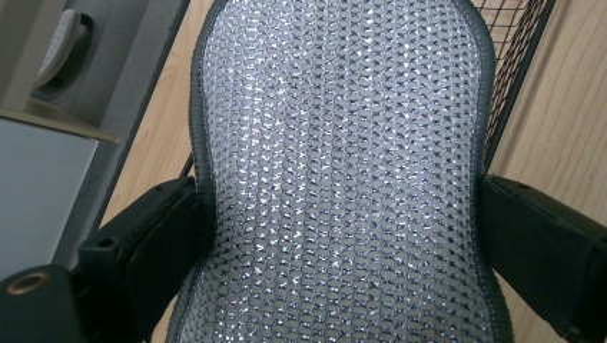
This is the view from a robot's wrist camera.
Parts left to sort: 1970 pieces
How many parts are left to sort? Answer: There are 1970 pieces left to sort.
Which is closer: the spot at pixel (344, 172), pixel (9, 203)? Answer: The spot at pixel (344, 172)
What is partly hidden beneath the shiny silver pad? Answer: A dark wire mesh basket
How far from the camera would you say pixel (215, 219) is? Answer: Approximately 8.2 cm
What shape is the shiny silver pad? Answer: Long with rounded corners and a narrower middle
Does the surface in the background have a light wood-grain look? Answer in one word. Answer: Yes
